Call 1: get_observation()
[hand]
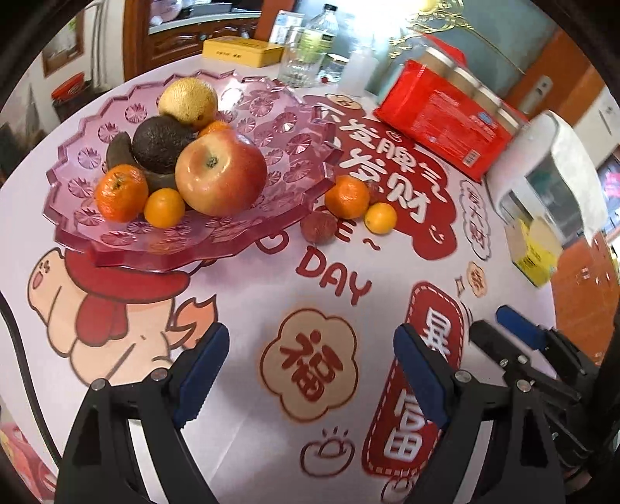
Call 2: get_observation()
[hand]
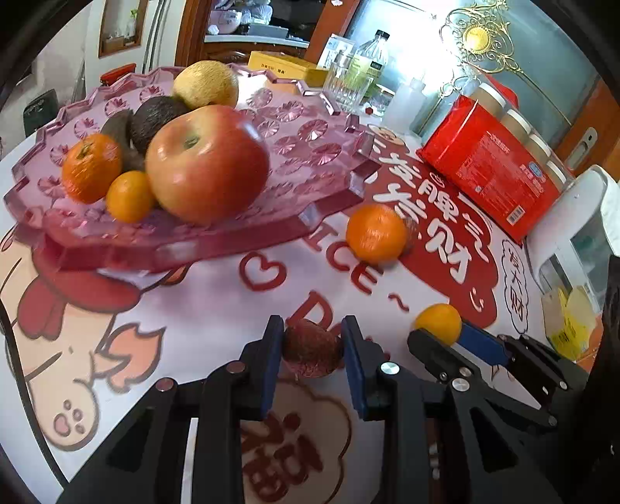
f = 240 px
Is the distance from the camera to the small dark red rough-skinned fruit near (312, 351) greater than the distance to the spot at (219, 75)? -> no
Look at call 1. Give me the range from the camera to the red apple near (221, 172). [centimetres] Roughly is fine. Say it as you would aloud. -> fourteen centimetres
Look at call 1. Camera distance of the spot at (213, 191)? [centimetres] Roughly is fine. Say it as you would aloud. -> fifteen centimetres
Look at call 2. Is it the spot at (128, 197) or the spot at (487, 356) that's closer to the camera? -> the spot at (128, 197)
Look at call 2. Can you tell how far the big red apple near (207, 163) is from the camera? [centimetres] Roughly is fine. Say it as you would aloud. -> nine centimetres
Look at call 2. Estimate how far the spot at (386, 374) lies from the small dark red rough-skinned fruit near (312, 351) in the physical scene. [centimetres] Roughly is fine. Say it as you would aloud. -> four centimetres
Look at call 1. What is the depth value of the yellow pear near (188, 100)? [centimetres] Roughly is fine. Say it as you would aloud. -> seventeen centimetres
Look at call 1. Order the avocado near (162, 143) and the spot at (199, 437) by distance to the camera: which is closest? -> the spot at (199, 437)
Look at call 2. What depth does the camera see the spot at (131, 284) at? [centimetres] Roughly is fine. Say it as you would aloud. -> twelve centimetres
